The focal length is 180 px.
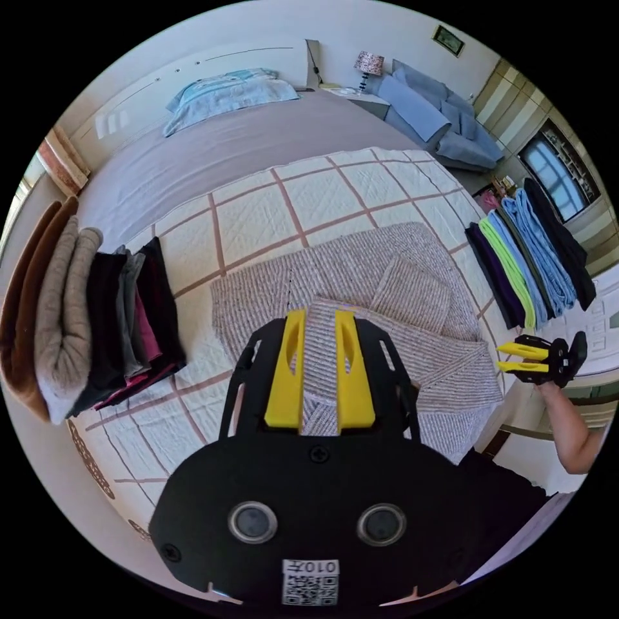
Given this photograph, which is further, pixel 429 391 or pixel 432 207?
pixel 432 207

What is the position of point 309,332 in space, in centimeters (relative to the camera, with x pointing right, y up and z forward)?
(-0.6, -3.1, 34.7)

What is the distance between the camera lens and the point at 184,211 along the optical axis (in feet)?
1.300

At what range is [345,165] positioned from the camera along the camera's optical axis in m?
0.478

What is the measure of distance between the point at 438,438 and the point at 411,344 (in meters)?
0.265

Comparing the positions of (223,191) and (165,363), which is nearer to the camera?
(165,363)

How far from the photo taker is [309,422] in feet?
0.999

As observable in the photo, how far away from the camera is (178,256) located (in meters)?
0.369

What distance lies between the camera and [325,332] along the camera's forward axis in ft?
1.146

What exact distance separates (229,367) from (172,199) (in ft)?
1.850

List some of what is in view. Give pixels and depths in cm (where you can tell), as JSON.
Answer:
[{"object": "checked quilt", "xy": [258, 213], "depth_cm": 41.0}, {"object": "gray ribbed sweater", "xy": [393, 290], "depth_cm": 37.6}, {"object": "pillow", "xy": [225, 93]}, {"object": "sofa", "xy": [438, 116]}]

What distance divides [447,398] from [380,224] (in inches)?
18.55

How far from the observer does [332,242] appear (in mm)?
393

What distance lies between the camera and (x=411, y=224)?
1.469 feet

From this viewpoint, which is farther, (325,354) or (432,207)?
(432,207)

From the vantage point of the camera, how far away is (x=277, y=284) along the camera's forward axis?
1.190 ft

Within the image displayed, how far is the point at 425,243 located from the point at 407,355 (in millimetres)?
338

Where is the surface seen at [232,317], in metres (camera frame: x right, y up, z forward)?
(-0.160, -0.002, 0.342)
